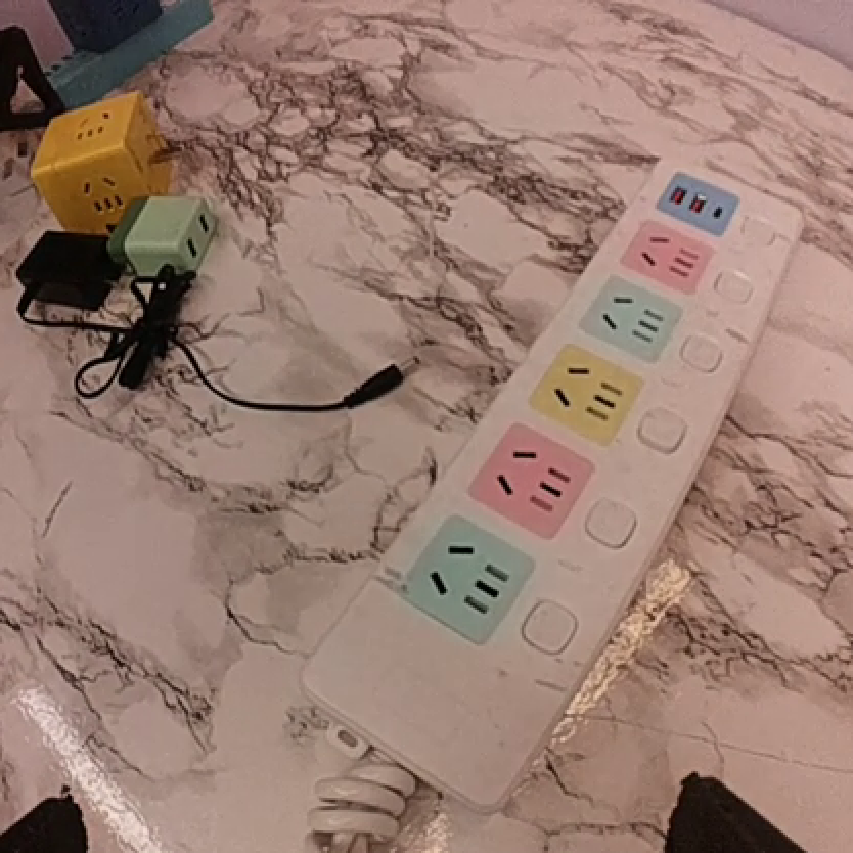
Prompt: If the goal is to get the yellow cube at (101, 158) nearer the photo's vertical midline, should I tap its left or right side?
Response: Left

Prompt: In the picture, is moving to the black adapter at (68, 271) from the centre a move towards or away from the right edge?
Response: Away from

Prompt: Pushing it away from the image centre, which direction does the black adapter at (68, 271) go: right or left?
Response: Left

